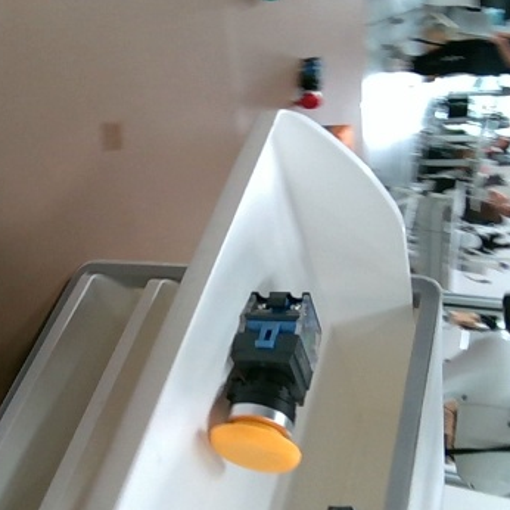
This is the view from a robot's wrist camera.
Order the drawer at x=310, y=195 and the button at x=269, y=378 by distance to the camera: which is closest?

the button

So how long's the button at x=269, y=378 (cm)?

8.5 centimeters

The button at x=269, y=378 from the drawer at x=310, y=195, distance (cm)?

11.6 centimeters

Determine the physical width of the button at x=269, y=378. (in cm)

3.7 centimeters

